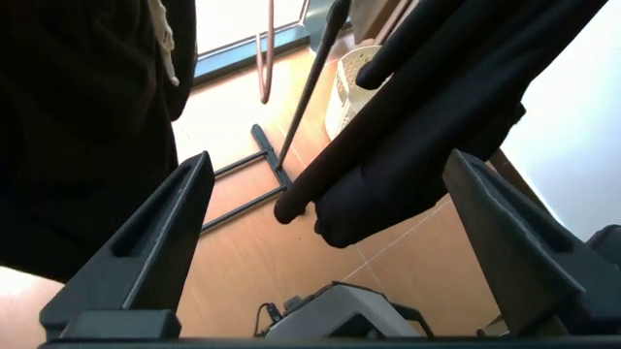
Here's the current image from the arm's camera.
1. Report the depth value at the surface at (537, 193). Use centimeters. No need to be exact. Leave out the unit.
139
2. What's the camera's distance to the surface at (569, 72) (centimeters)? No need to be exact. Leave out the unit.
107
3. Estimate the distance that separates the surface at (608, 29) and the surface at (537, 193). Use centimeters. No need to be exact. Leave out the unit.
70
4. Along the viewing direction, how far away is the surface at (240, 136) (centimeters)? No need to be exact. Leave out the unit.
120
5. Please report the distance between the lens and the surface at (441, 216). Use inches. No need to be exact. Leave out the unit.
53
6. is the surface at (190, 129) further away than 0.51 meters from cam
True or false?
true
